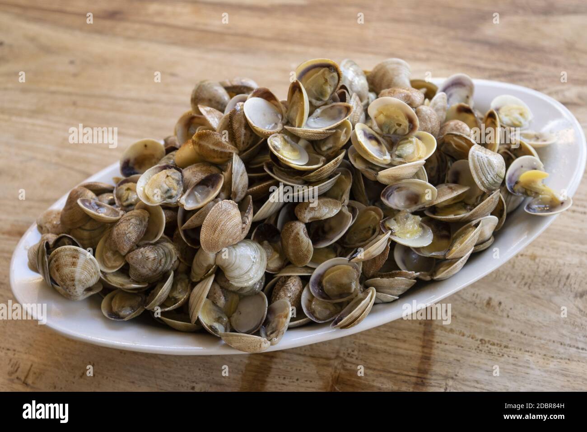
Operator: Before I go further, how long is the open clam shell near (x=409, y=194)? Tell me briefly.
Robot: Around 1.2 in, longest side.
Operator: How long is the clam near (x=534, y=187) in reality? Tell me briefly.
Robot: 1.5 in end to end.
